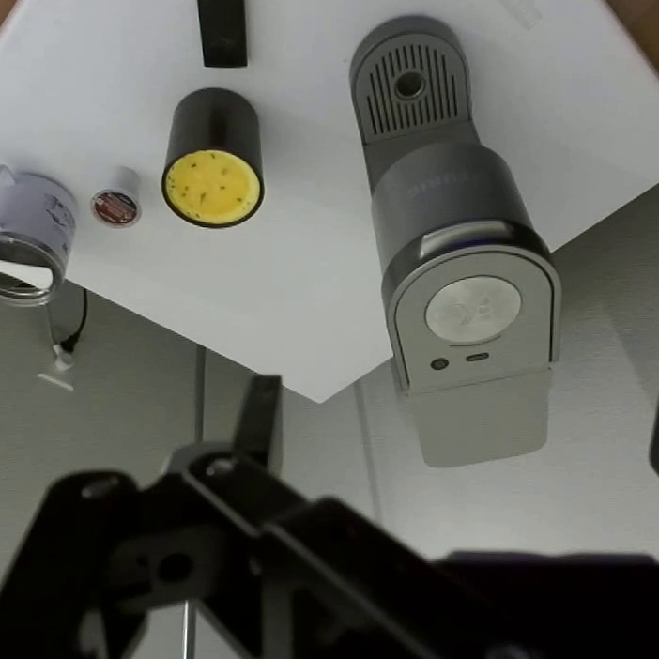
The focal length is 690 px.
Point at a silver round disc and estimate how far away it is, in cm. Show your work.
Position in the image: (473, 308)
Edge pixels: (426, 309), (519, 309)
Size in the image = 519 - 426 = 93 px
Physical size ≈ 6.1 cm
Distance from the camera = focal length × physical size / size in the image = 690 × 6.1 / 93 = 45.3 cm
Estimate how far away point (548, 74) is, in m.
0.66
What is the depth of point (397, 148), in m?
0.66
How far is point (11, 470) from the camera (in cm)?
110.2
